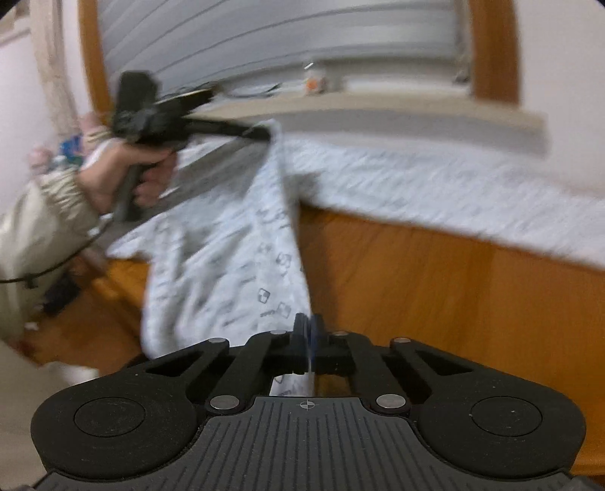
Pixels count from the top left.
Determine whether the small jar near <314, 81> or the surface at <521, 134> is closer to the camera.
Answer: The surface at <521, 134>, I think.
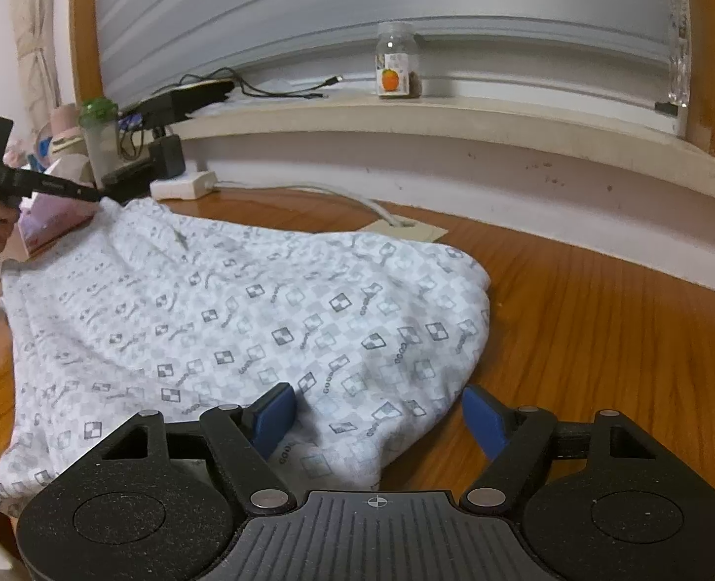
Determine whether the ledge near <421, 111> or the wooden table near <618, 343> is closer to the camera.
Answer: The wooden table, I think.
